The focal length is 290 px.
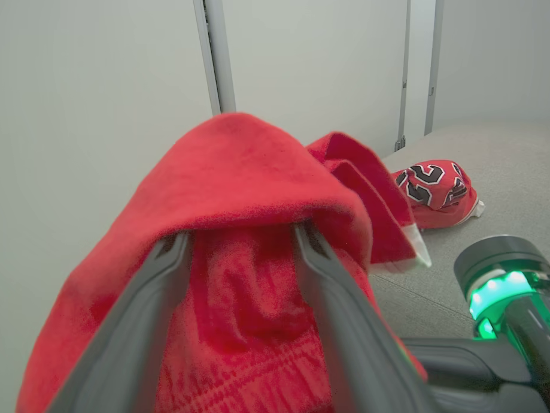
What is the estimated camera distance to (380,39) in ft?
3.89

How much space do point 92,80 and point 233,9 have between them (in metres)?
0.38

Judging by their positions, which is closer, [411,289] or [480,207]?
[411,289]

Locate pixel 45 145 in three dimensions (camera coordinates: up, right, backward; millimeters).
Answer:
(106, -398, -469)

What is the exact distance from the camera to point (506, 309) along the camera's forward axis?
0.13m

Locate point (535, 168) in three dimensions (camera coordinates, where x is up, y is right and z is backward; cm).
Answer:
(8.4, 58.1, -67.2)

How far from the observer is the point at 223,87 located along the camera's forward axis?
71.8cm

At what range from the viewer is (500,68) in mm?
1084

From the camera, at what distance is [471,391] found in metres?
0.10

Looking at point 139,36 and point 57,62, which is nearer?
point 57,62

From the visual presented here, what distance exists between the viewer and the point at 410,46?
1.31 metres

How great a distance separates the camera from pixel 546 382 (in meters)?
0.10

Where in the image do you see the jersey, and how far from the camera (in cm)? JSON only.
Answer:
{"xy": [435, 191], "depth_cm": 44.2}

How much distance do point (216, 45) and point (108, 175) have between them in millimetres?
395

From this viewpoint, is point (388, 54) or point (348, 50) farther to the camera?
point (388, 54)

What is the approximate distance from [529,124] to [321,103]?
2.213 feet

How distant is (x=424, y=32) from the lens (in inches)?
48.66

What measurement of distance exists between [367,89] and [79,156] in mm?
1094
